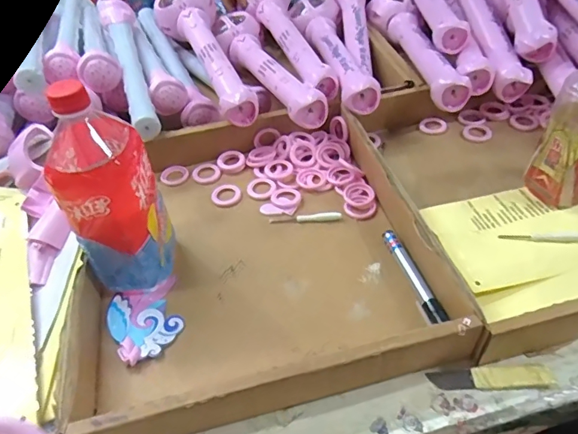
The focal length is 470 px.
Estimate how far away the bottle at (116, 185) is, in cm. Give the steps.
Edges: (57, 81), (154, 288)
Real size across the view: about 21.8 cm
Size in pixels = sqrt((154 - 57)^2 + (288 - 81)^2) = 229 px
Depth = focal length * real size / size in pixels = 470 * 21.8 / 229 = 44.7 cm
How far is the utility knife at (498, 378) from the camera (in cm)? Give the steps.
Edges: (428, 379), (554, 376)
Real size across the view: about 11.2 cm
Size in pixels = sqrt((554 - 428)^2 + (379 - 376)^2) = 126 px
Depth = focal length * real size / size in pixels = 470 * 11.2 / 126 = 41.8 cm
